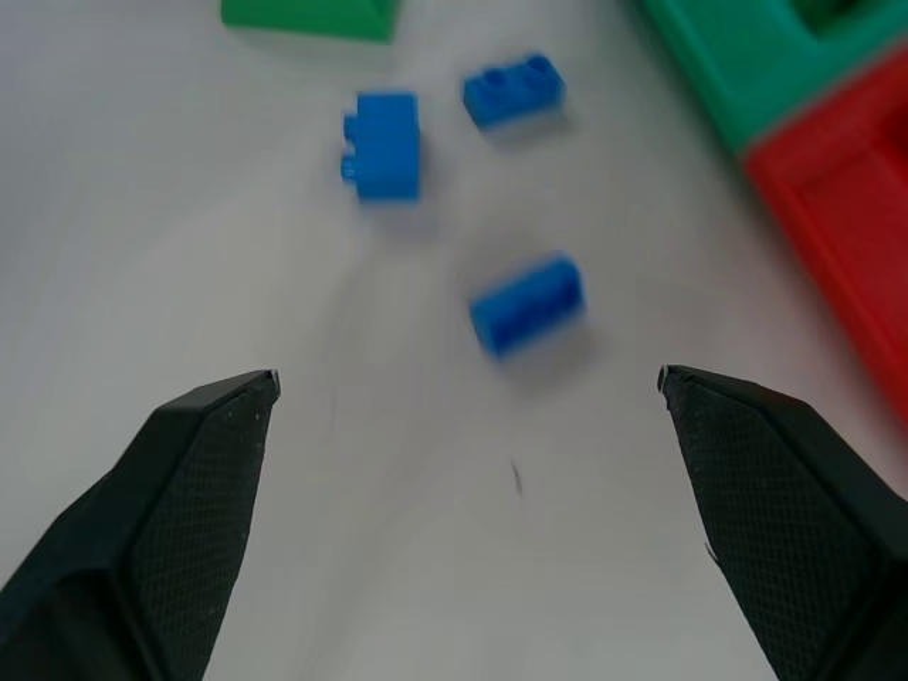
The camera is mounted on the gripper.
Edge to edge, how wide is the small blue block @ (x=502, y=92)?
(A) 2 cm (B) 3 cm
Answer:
A
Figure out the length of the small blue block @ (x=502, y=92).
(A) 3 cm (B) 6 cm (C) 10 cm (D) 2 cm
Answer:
A
